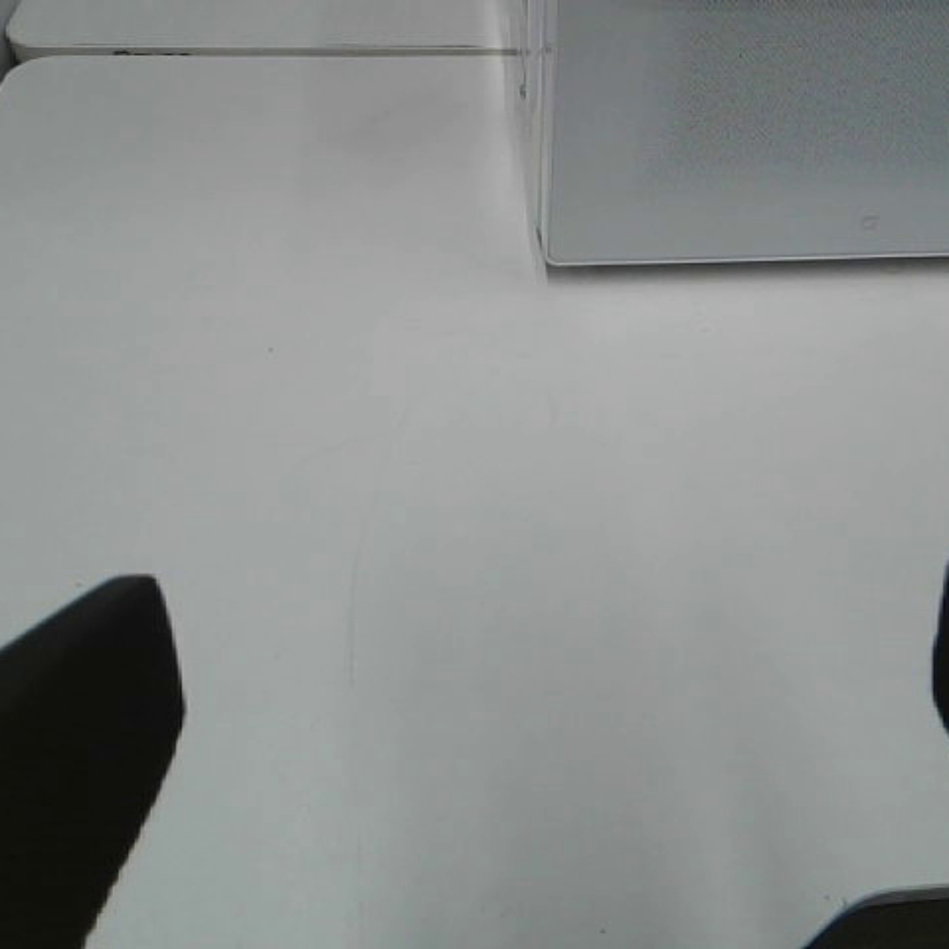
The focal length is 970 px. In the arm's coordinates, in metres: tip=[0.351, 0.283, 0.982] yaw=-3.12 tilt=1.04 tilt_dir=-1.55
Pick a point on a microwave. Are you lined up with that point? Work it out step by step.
Microwave: pixel (861, 129)
Where the gripper would land if it went straight down: below the picture
Gap right in the picture ≈ 0.155 m
Gap up in the picture ≈ 0.370 m
Picture right, in the arm's axes = (cos(yaw), sin(yaw)) = (cos(-3.12), sin(-3.12)) = (-1.000, -0.022)
Picture up, in the arm's axes = (-sin(yaw), cos(yaw)) = (0.022, -1.000)
Move = gap right × picture right + gap up × picture up = 0.155 × (-1.000, -0.022) + 0.370 × (0.022, -1.000) = (-0.147, -0.373) m
Goal = tip + move = (0.351, 0.283) + (-0.147, -0.373) = (0.204, -0.090) m
Distance to move = √((-0.147)² + (-0.373)²) = 0.401 m
Lined up (within 0.02 m)? 0.401 ≥ 0.02, so no
